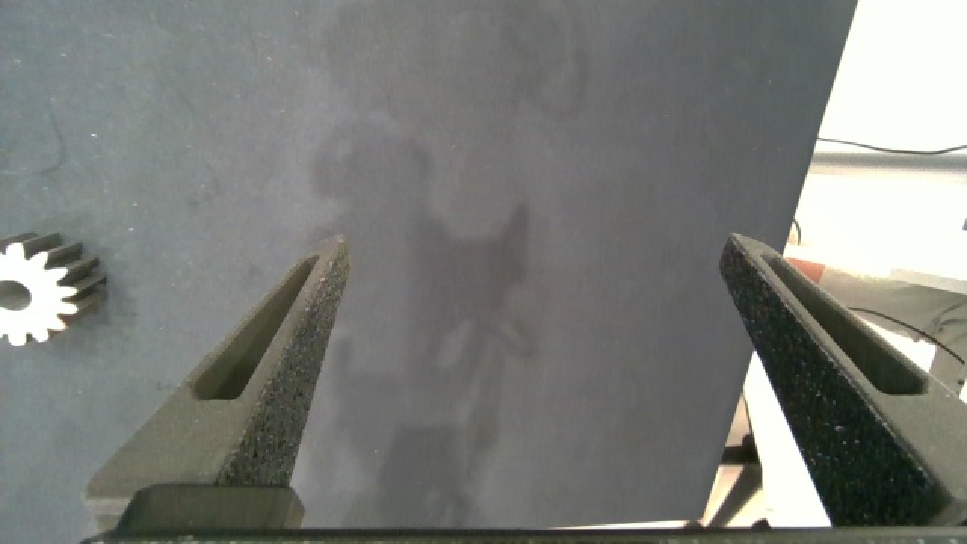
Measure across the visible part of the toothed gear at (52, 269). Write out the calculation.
Real size ~ 5.0 cm
Edge pixels: (52, 234), (52, 331)
Apparent size = 331 - 234 = 97 px
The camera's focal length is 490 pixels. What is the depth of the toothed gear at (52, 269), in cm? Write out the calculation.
Distance from the camera = focal length * real size / apparent size = 490 * 5.0 / 97 = 25.3 cm
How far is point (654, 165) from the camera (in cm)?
32.6
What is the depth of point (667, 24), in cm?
30.4
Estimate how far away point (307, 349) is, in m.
0.099
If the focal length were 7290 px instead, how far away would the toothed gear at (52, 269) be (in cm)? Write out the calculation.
Distance from the camera = focal length * real size / apparent size = 7290 * 5.0 / 97 = 375.8 cm
